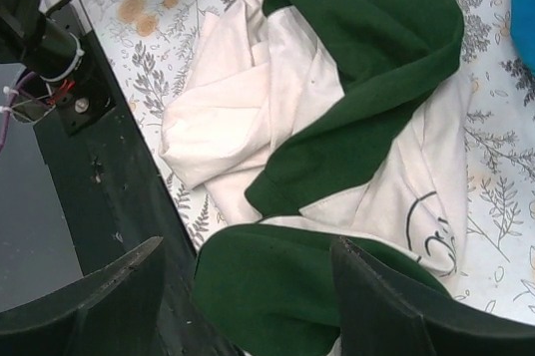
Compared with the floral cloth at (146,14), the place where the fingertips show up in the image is lower.
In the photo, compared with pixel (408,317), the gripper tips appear higher.
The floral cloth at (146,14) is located 409 millimetres from the end effector's fingertips.
